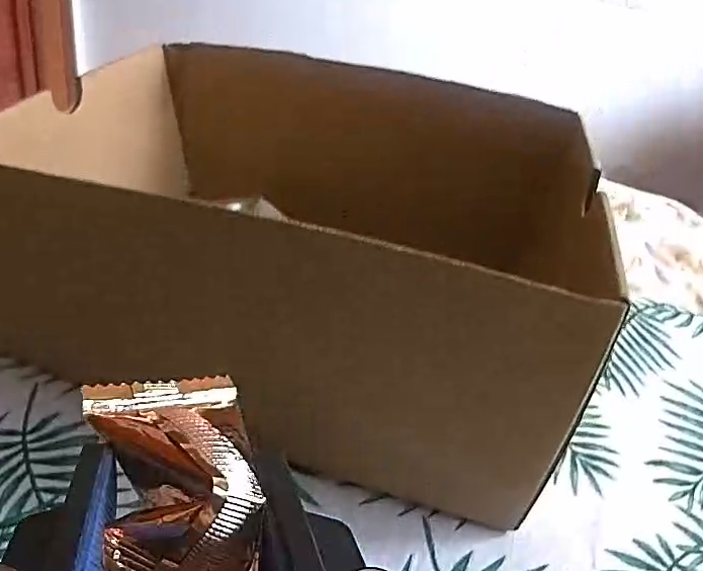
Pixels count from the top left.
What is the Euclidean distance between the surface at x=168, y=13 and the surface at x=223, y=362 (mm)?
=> 2114
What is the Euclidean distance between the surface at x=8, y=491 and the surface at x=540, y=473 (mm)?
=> 224
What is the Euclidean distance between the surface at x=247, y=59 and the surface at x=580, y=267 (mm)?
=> 274
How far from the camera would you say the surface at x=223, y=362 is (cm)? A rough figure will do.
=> 25
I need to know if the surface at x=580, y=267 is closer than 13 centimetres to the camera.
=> Nope.
